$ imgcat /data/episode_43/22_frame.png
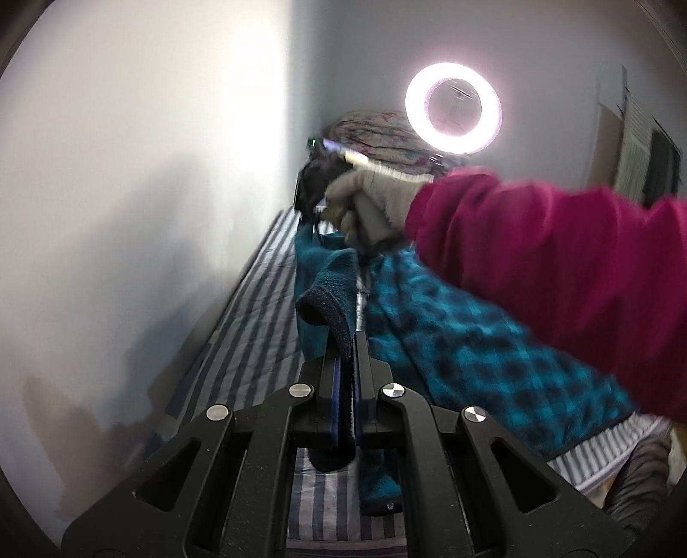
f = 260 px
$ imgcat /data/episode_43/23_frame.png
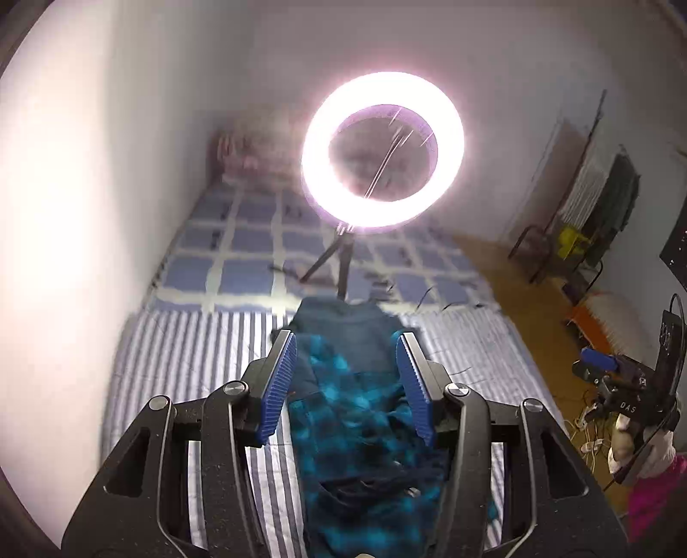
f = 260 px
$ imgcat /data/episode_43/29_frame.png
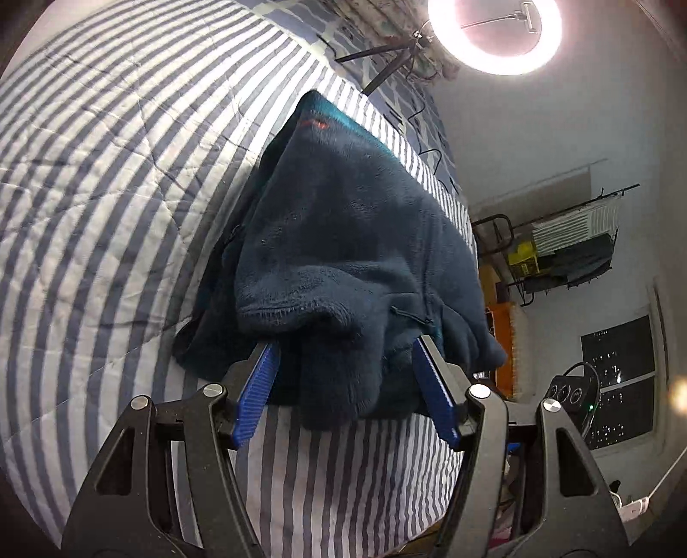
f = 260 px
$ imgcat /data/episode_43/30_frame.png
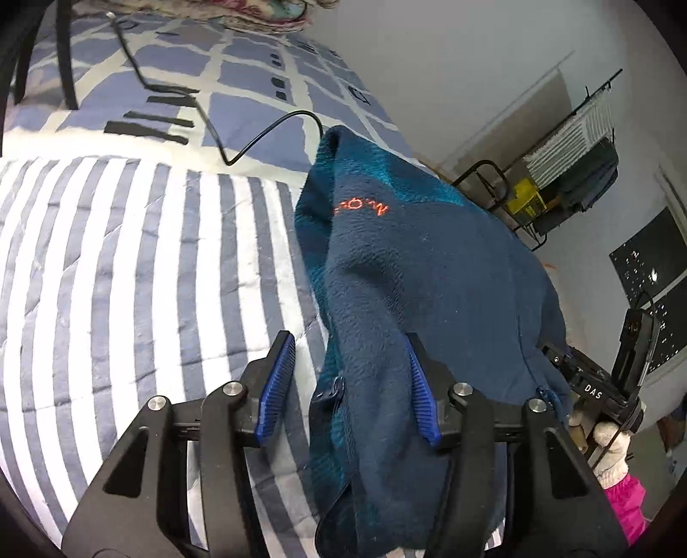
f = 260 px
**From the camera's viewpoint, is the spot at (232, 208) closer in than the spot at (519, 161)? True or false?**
True

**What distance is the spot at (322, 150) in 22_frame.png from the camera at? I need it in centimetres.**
The camera is 29.6 cm from the spot at (322, 150) in 22_frame.png.

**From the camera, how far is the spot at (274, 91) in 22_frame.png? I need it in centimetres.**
It's 47.6 cm away.

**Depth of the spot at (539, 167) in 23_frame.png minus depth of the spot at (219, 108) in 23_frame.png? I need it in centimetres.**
The spot at (539, 167) in 23_frame.png is farther by 93.1 cm.

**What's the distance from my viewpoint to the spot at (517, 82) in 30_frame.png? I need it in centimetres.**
The camera is 114.7 cm from the spot at (517, 82) in 30_frame.png.

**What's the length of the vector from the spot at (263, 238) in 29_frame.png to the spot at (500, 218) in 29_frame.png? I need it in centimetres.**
Straight line: 237.1 cm.

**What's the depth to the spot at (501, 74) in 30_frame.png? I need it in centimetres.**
About 110.9 cm.

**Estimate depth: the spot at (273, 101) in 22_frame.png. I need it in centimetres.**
Its depth is about 48.2 cm.

